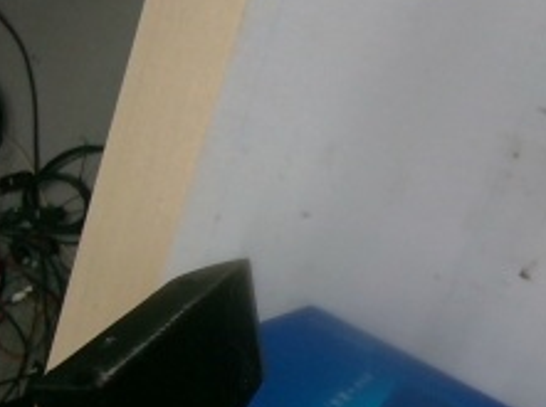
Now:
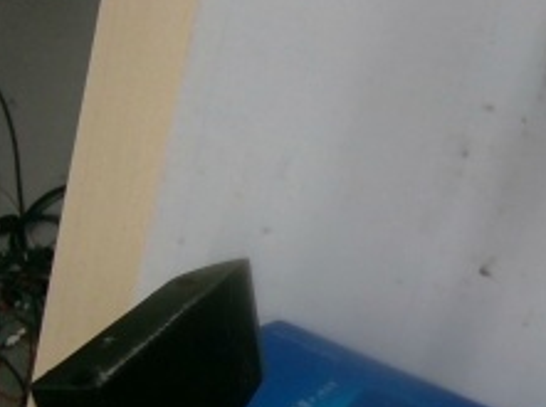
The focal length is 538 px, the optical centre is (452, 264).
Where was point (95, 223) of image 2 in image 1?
[130, 192]
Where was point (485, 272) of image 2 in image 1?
[525, 275]
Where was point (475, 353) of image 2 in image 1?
[508, 356]
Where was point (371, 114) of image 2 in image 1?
[424, 107]
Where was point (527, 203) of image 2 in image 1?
out of view
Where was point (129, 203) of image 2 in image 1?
[167, 175]
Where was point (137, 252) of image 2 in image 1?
[171, 225]
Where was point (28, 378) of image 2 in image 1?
[31, 337]
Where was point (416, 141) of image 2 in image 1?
[467, 138]
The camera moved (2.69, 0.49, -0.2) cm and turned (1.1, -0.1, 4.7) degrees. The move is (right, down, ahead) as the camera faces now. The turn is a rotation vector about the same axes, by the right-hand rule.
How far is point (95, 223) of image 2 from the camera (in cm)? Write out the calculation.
In image 1: (130, 192)
Lens distortion: small
Corrected for the turn = (130, 192) rotated by (-1.1, 0.1, -4.7) degrees = (128, 229)
Disparity in x = 128 − 95 = 33 px
Pixels from centre = 128 − 452 = -324 px
Depth = (focal length × move right − pixels from centre × move ahead) ÷ disparity = (538 × 2.69 − (-324) × (-0.2)) ÷ 33 = (1447.22 − 64.8) ÷ 33 = 1382.42 ÷ 33 = 41.9 cm
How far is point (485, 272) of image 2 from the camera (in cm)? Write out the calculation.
In image 1: (525, 275)
Lens distortion: small
Corrected for the turn = (525, 275) rotated by (-1.1, 0.1, -4.7) degrees = (527, 279)
Disparity in x = 527 − 485 = 42 px
Pixels from centre = 527 − 452 = 75 px
Depth = (focal length × move right − pixels from centre × move ahead) ÷ disparity = (538 × 2.69 − 75 × (-0.2)) ÷ 42 = (1447.22 − (-15)) ÷ 42 = 1462.22 ÷ 42 = 34.8 cm
